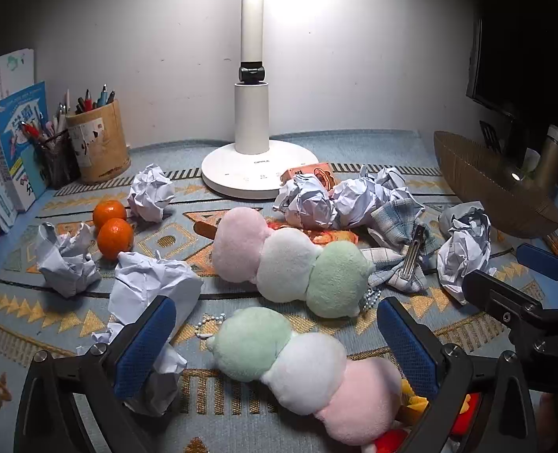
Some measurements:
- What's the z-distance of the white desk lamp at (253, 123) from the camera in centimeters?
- 30.4 centimetres
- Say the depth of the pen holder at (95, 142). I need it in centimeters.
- 26.8 centimetres
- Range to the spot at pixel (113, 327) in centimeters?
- 10.1 centimetres
